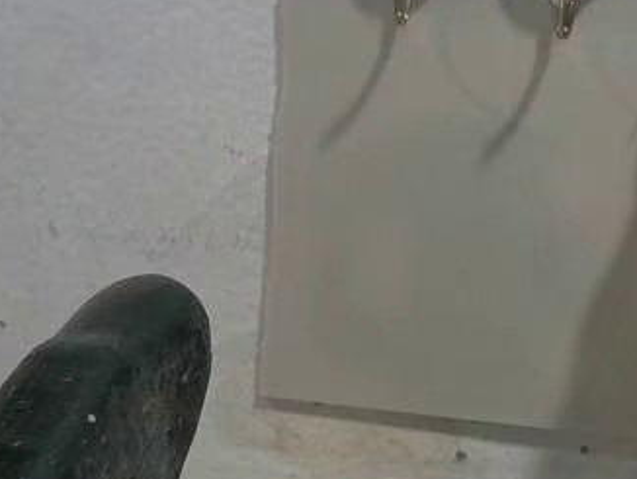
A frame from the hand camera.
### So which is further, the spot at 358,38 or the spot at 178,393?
spot at 358,38

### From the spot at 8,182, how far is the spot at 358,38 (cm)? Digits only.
16.3

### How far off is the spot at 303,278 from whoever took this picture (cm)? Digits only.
33.8

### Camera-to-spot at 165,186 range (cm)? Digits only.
34.3

